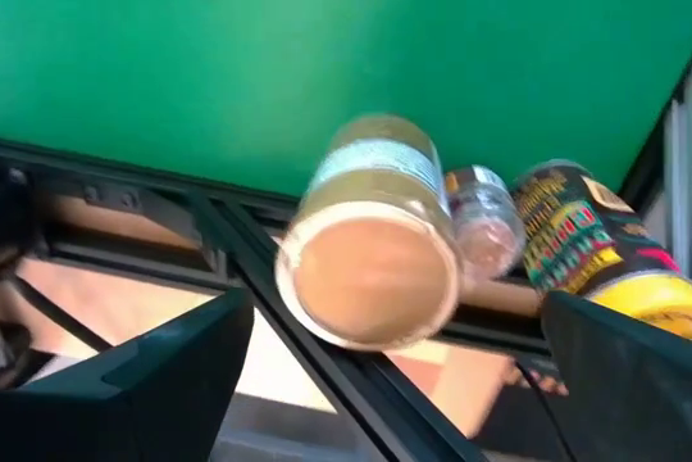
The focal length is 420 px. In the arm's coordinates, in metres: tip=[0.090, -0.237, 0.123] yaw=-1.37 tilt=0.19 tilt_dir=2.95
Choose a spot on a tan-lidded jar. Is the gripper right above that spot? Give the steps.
Tan-lidded jar: at (374, 250)
Where the gripper would land: (385, 261)
Offset right in the picture: about -0.004 m
Offset up in the picture: about 0.003 m
Picture right, in the arm's axes = (cos(yaw), sin(yaw)) = (cos(-1.37), sin(-1.37)) = (0.199, -0.980)
Picture up, in the arm's axes = (-sin(yaw), cos(yaw)) = (0.980, 0.199)
Move = offset right * picture right + offset up * picture up = -0.004 * (0.199, -0.980) + 0.003 * (0.980, 0.199) = (0.002, 0.005) m
New position = tip + move = (0.090, -0.237) + (0.002, 0.005) = (0.092, -0.232) m
Distance to move = sqrt(0.002^2 + 0.005^2) = 0.005 m
Lined up (within 0.02 m)? 0.005 < 0.02, so yes
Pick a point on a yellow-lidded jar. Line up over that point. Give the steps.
Yellow-lidded jar: at (600, 244)
Where the gripper would land: (385, 261)
Offset right in the picture: about 0.081 m
Offset up in the picture: about -0.009 m (measured in the arm's xy plane; from this camera angle, the point appears above the landing spot)
Picture right, in the arm's axes = (cos(yaw), sin(yaw)) = (cos(-1.37), sin(-1.37)) = (0.199, -0.980)
Picture up, in the arm's axes = (-sin(yaw), cos(yaw)) = (0.980, 0.199)
Move = offset right * picture right + offset up * picture up = 0.081 * (0.199, -0.980) + (-0.009) * (0.980, 0.199) = (0.007, -0.081) m
New position = tip + move = (0.090, -0.237) + (0.007, -0.081) = (0.097, -0.318) m
Distance to move = sqrt(0.007^2 + (-0.081)^2) = 0.081 m
Already lined up (within 0.02 m)? 0.081 >= 0.02, so no
